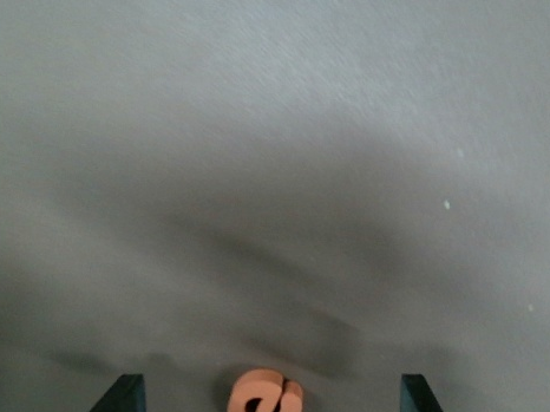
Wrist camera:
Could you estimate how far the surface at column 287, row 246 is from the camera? ~0.157 m
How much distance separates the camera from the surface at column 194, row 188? ~0.157 m
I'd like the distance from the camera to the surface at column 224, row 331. ~0.165 m
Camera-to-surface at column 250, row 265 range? ~0.160 m
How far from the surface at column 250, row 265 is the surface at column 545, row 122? ~0.109 m
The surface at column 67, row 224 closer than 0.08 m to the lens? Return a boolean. false
